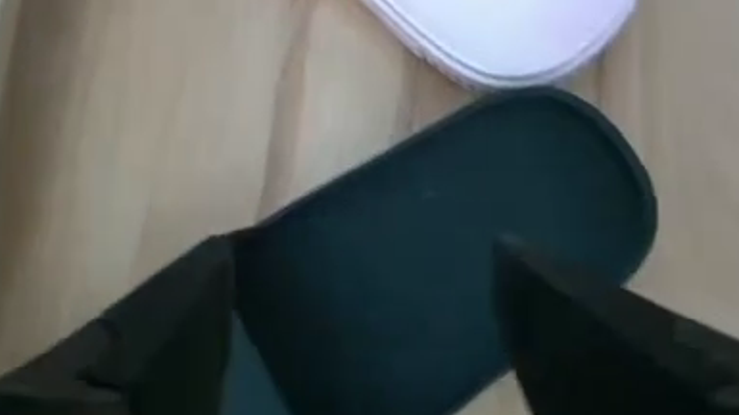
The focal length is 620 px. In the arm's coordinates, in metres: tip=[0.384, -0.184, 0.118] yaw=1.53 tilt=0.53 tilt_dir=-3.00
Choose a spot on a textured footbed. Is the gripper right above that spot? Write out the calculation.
Textured footbed: pixel (367, 264)
Where the gripper would land: (369, 256)
Gap right in the picture ≈ -0.001 m
Gap up in the picture ≈ -0.003 m
Picture right, in the arm's axes = (cos(yaw), sin(yaw)) = (cos(1.53), sin(1.53)) = (0.041, 0.999)
Picture up, in the arm's axes = (-sin(yaw), cos(yaw)) = (-0.999, 0.041)
Move = gap right × picture right + gap up × picture up = -0.001 × (0.041, 0.999) + (-0.003) × (-0.999, 0.041) = (0.003, -0.001) m
New position = tip + move = (0.384, -0.184) + (0.003, -0.001) = (0.387, -0.185) m
Distance to move = √(0.003² + (-0.001)²) = 0.003 m
Lined up (within 0.02 m)? 0.003 < 0.02, so yes
